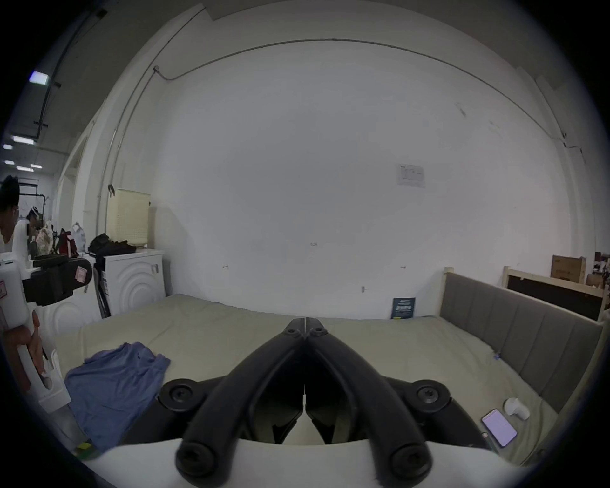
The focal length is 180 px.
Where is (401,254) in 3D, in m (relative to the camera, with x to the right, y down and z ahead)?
(0.639, 0.072, 1.090)

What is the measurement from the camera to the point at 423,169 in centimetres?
105.3

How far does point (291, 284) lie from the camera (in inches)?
46.31

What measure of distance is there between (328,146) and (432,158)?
0.811m

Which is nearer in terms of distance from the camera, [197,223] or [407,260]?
[407,260]

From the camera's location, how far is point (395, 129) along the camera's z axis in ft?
3.508

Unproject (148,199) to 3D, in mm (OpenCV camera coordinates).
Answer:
(-1392, -397, 1169)

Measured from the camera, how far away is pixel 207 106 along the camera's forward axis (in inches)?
49.06

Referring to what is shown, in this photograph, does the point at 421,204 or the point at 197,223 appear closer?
the point at 421,204

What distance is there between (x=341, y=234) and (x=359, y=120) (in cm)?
87.3

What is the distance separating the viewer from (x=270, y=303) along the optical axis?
119.6 centimetres

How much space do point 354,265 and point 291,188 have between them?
0.653 meters

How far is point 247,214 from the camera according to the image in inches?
47.56

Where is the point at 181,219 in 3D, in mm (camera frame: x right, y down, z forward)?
(-1047, -212, 1290)

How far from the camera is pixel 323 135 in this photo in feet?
3.718

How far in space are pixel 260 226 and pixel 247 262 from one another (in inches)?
10.66

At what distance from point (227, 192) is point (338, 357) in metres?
1.370

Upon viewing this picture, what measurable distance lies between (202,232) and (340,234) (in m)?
1.035

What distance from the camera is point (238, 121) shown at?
47.56 inches

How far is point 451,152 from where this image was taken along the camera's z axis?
101.0cm
